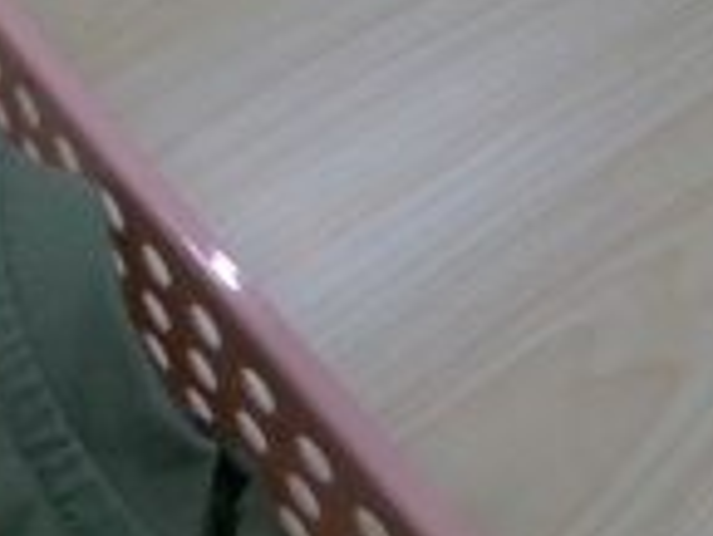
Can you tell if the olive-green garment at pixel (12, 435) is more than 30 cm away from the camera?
nope

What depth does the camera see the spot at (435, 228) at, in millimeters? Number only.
287

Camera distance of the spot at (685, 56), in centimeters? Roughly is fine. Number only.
33

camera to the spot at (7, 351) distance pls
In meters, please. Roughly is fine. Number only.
0.17

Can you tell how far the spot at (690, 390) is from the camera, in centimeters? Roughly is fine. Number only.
27

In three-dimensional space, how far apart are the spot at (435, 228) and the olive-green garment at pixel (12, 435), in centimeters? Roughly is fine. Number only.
14

